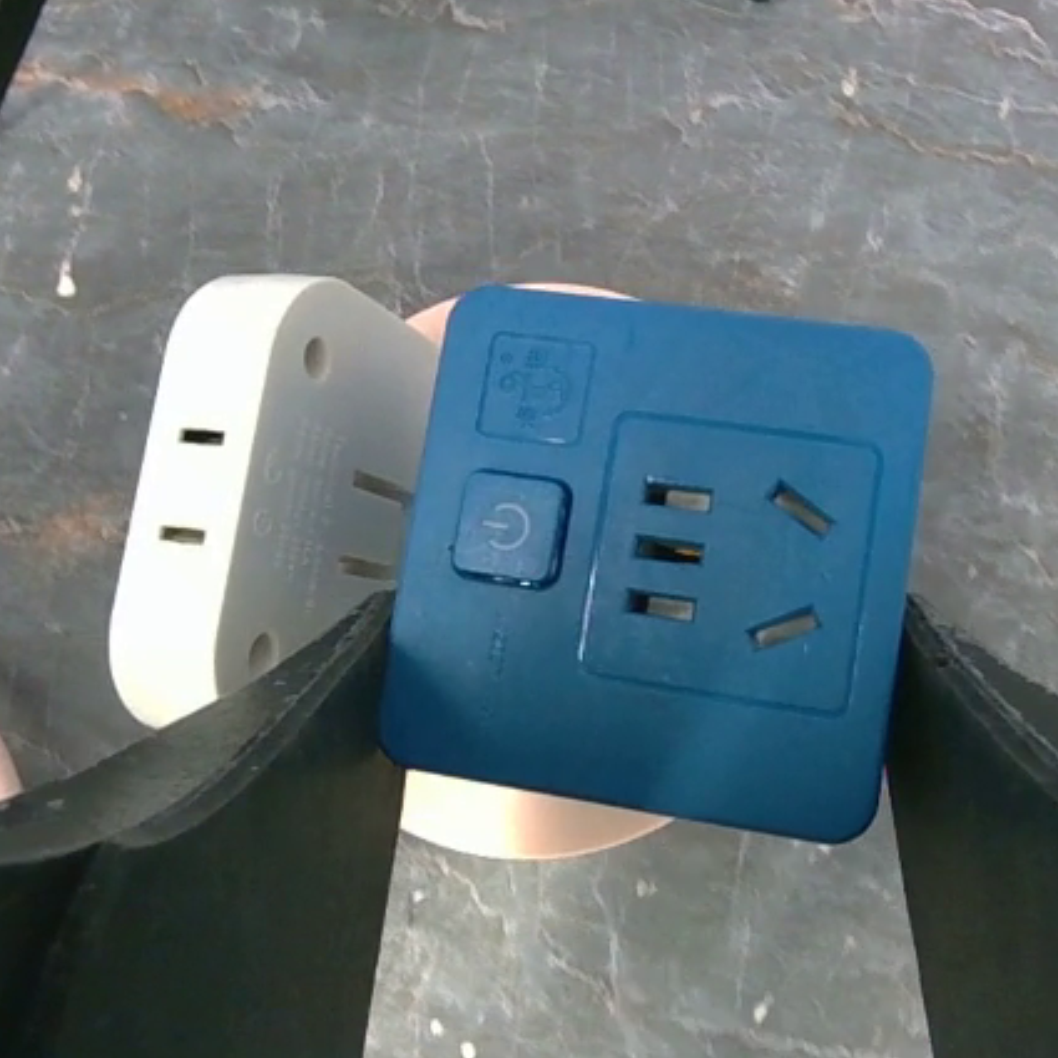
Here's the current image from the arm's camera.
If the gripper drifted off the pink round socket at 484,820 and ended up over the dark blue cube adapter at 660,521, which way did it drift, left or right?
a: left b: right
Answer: b
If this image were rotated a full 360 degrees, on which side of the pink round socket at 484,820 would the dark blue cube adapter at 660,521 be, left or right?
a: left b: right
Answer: b
